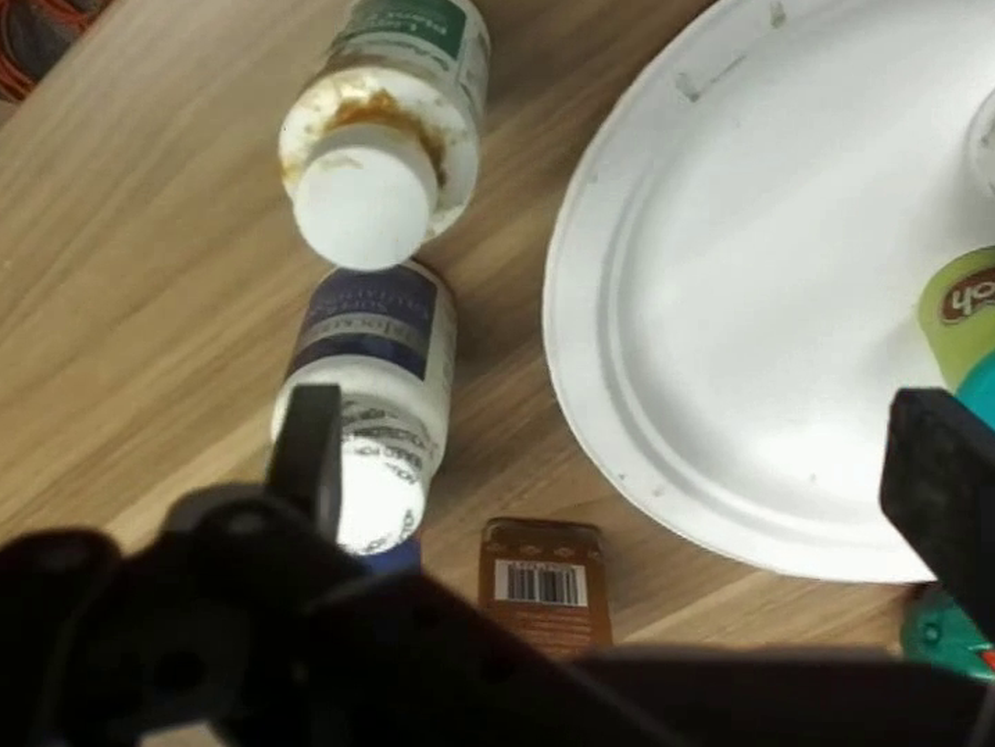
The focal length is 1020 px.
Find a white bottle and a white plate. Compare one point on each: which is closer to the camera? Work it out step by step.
White bottle: pixel (380, 133), depth ≈ 19.3 cm
White plate: pixel (775, 200), depth ≈ 28.2 cm
Compare the depths: 19.3 < 28.2
Closer: white bottle
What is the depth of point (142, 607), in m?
0.11
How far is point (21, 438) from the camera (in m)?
0.36
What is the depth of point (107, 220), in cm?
31.0
